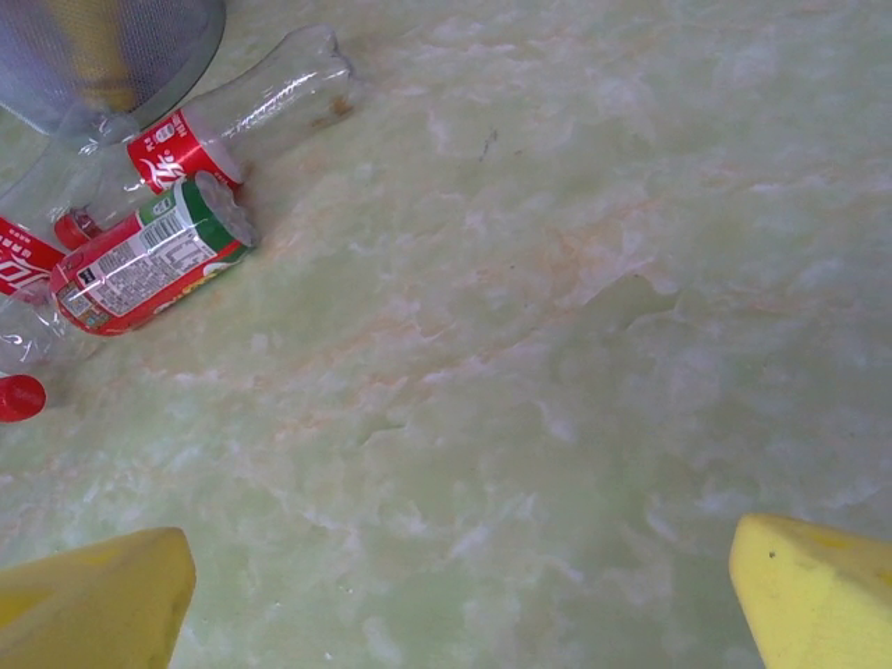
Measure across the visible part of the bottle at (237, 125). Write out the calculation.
Physical span: about 24.1 cm
Edge pixels: (59, 239), (344, 58)
Apparent span = sqrt((344 - 59)^2 + (239 - 58)^2) = 338 px
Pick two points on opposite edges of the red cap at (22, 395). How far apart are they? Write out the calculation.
Physical span: about 3.0 cm
Edge pixels: (22, 375), (22, 420)
Apparent span = 420 - 375 = 45 px
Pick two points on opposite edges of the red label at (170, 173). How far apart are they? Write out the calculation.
Physical span: about 4.4 cm
Edge pixels: (152, 188), (203, 148)
Apparent span = sqrt((203 - 152)^2 + (188 - 148)^2) = 65 px
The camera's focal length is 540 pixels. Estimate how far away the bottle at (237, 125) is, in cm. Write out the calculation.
Depth = focal length * physical span / apparent span = 540 * 24.1 / 338 = 38.5 cm
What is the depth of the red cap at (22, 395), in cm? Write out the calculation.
Depth = focal length * physical span / apparent span = 540 * 3.0 / 45 = 36.0 cm
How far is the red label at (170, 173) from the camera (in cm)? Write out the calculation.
Depth = focal length * physical span / apparent span = 540 * 4.4 / 65 = 36.6 cm
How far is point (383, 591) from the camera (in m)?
0.272
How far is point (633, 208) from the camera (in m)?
0.307
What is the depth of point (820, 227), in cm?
27.3
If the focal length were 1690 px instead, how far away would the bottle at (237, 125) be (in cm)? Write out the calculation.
Depth = focal length * physical span / apparent span = 1690 * 24.1 / 338 = 120.5 cm
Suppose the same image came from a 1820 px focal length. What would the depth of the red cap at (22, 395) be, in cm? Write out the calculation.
Depth = focal length * physical span / apparent span = 1820 * 3.0 / 45 = 121.3 cm
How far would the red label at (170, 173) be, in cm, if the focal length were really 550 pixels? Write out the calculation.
Depth = focal length * physical span / apparent span = 550 * 4.4 / 65 = 37.2 cm
